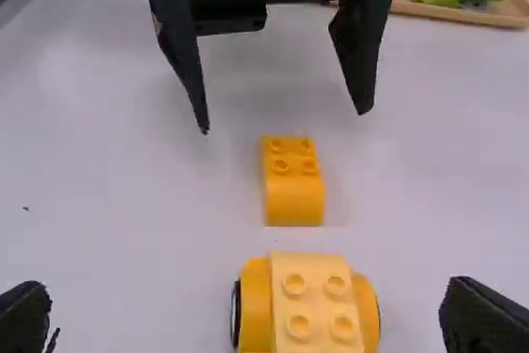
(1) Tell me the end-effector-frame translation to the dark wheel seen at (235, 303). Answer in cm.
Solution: 0.5 cm to the left, 6.0 cm down, 5.7 cm forward
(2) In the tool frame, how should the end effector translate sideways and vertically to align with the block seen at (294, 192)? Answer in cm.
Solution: 2.5 cm to the right, 4.4 cm down
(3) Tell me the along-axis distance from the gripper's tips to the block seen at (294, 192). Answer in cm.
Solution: 11.9 cm
